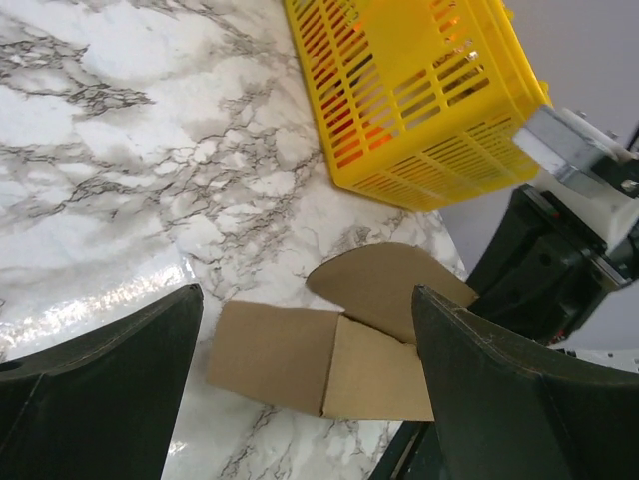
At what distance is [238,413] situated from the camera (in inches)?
10.98

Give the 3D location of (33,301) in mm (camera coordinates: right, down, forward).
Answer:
(-156, 31, 209)

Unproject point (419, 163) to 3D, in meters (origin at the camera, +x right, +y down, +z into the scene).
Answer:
(0.113, -0.094, 0.453)

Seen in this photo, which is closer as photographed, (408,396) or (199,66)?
(408,396)

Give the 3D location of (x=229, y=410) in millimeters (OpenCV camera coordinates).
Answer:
(-66, 117, 274)

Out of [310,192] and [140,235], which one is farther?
[310,192]

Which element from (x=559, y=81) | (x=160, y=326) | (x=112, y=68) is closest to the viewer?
(x=160, y=326)

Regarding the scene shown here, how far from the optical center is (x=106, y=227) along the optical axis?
254 mm

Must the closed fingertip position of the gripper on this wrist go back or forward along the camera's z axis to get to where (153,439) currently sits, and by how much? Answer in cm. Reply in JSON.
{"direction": "back", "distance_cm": 4.2}

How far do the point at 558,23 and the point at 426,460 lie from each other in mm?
696

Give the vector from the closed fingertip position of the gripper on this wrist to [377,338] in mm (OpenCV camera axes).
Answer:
(39, 36, 78)

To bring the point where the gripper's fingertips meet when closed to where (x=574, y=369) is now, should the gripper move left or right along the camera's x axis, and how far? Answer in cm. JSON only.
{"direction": "right", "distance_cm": 5.2}

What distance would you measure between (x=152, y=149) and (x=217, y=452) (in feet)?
0.742

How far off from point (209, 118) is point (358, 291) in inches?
10.18

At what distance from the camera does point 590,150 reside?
0.568 ft

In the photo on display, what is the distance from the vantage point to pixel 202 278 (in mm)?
297

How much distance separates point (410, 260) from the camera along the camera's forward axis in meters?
0.189

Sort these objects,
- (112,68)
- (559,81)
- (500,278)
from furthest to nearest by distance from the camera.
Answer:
(559,81)
(112,68)
(500,278)

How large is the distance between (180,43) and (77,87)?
13.3 centimetres

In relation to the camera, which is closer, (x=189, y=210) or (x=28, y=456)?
(x=28, y=456)

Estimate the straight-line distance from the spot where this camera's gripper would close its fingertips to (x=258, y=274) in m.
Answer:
0.199

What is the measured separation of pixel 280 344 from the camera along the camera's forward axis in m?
0.212

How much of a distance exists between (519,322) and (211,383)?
0.666 feet

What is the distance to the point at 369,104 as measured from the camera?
44.9 centimetres

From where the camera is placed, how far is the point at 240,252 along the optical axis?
336 millimetres

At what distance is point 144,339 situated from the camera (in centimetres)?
10.2

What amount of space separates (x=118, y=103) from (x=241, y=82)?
16.2 centimetres
